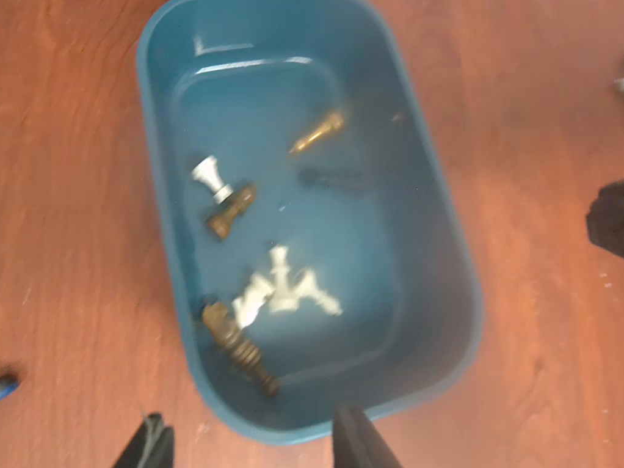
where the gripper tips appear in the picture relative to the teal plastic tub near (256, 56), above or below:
below
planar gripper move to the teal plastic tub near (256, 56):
left: 2 mm and up: 29 mm
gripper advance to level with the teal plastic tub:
261 mm
